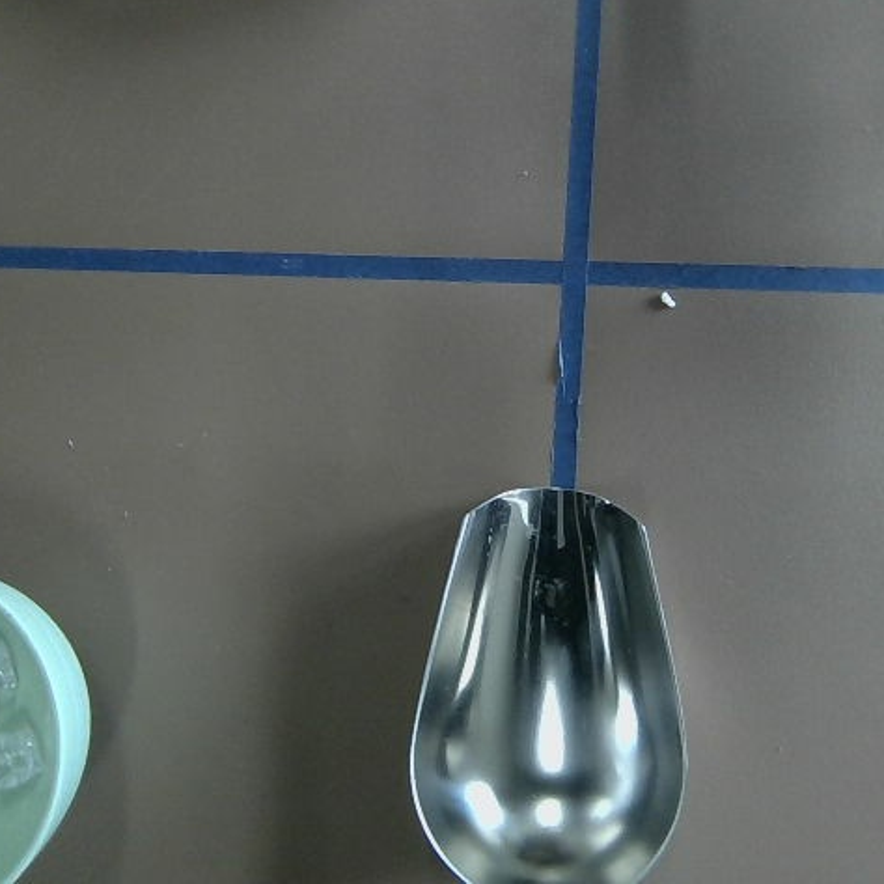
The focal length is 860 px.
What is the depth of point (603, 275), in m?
0.355
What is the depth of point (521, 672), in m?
0.321
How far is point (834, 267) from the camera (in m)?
0.345
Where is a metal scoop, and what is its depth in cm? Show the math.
Position in the image: (549, 754)
Endpoints: (424, 686), (676, 686)
Size in the image = 676 − 424 = 252 px
Real size ≈ 9.2 cm
Distance = focal length × real size / size in the image = 860 × 9.2 / 252 = 31.4 cm
